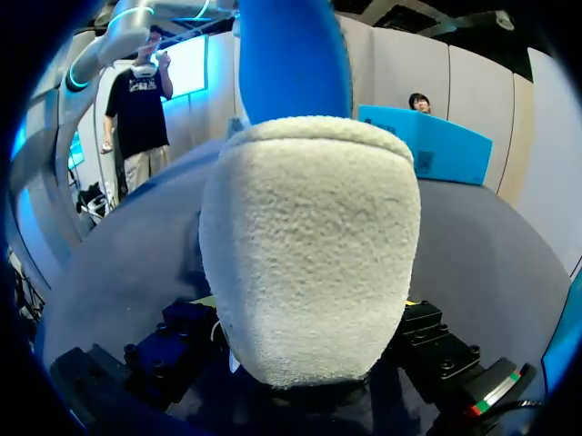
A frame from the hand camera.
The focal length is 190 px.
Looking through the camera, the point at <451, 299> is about 4.8 inches away.
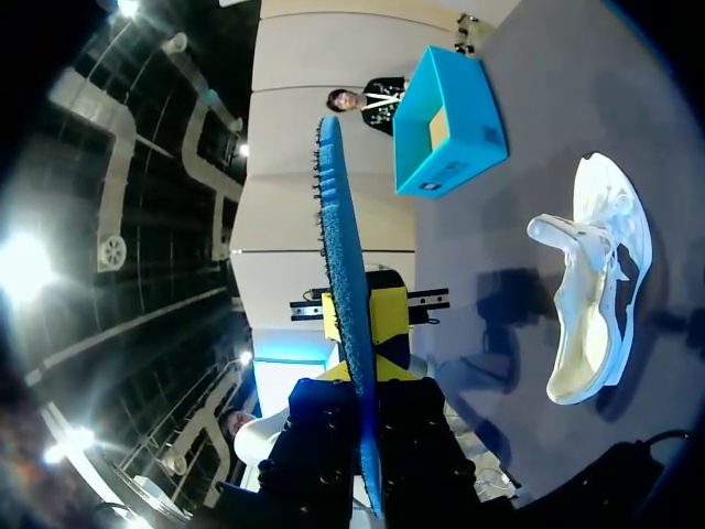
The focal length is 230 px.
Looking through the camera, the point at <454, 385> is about 23.0 inches away.
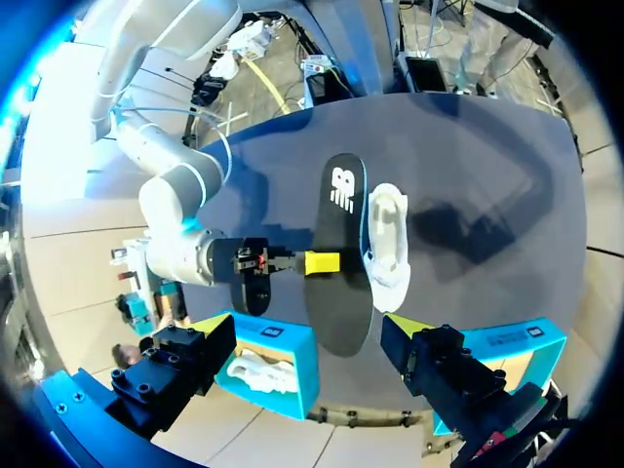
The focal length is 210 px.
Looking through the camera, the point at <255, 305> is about 10.6 inches away.
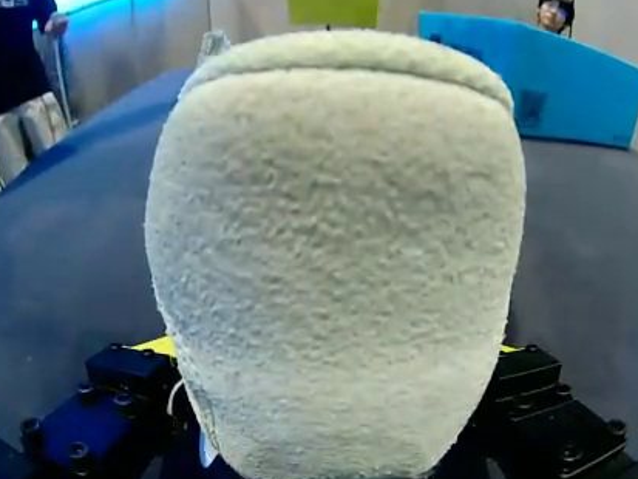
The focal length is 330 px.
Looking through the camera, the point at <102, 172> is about 10.9 inches away.
